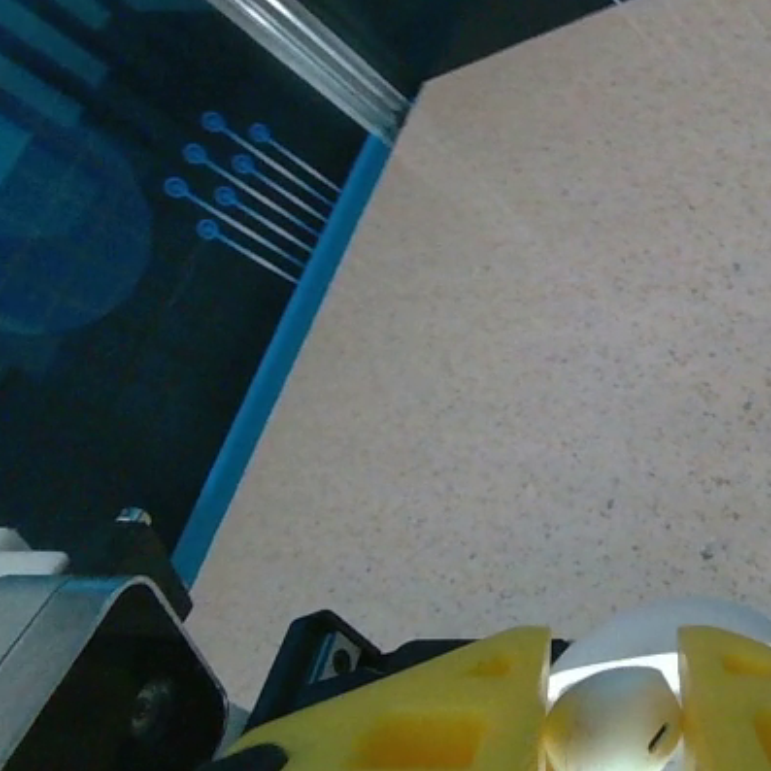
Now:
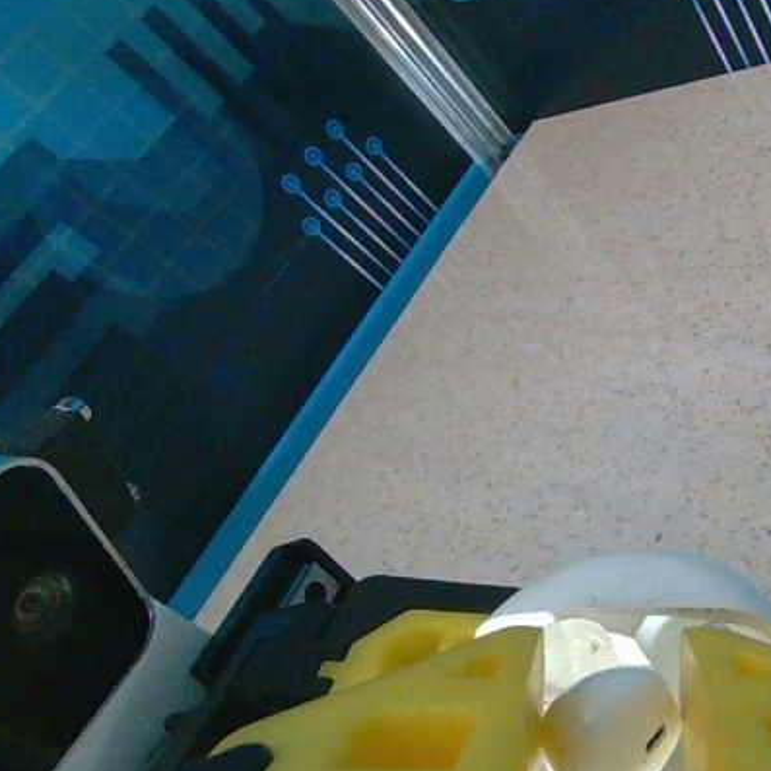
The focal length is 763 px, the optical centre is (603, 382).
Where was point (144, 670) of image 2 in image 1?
moved
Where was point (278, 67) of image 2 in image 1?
[136, 62]
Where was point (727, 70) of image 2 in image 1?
[614, 2]
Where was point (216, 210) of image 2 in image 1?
[99, 228]
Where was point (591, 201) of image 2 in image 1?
[495, 160]
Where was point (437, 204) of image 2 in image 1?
[339, 185]
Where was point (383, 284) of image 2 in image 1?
[297, 277]
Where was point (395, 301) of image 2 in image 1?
[312, 294]
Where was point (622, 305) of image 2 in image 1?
[542, 267]
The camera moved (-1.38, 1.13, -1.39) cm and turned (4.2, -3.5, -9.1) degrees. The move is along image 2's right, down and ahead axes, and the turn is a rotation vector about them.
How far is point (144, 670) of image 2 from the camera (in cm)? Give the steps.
Same point in image 1: it moved, so can't triangulate
Estimated depth ≈ 13.7 cm
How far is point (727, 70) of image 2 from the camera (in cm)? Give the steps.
Same point in image 1: (614, 2)
Lens distortion: small
Corrected for the turn = (614, 2) rotated by (-4.2, 3.5, 9.1) degrees = (713, 77)
Parallax in x = 713 − 727 = -14 px
Pixels from centre = 713 − 603 = 110 px
Depth = (focal length × move right − pixels from centre × move ahead) / parallax = (763 × (-1.38) − 110 × (-1.39)) / (-14) = (-1052.94 − (-152.9)) / (-14) = -900.04 / (-14) = 64.3 cm
